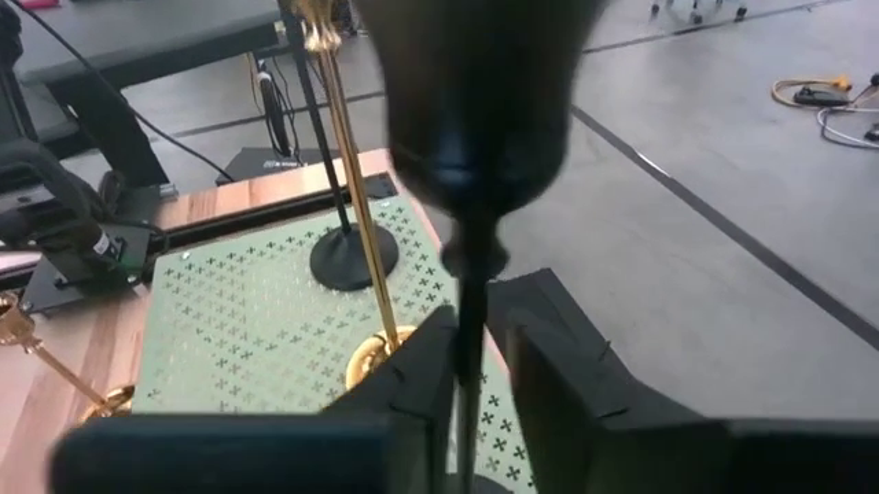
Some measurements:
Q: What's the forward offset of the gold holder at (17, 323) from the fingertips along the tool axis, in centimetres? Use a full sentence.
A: The axial distance from the jaws to the gold holder at (17, 323) is 17.3 cm.
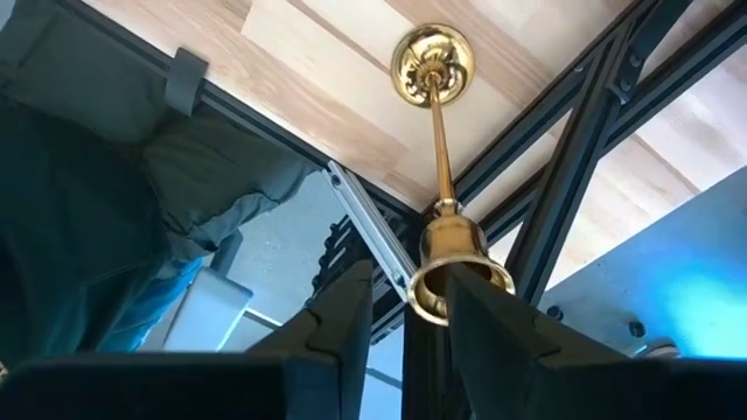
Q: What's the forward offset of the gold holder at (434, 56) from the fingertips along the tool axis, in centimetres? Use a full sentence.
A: The axial distance from the jaws to the gold holder is 22.3 cm.
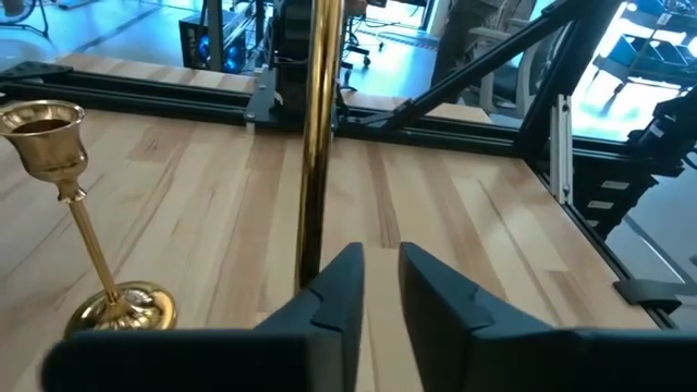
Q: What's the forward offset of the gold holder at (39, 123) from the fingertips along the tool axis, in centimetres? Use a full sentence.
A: The axial distance from the jaws to the gold holder at (39, 123) is 6.9 cm.
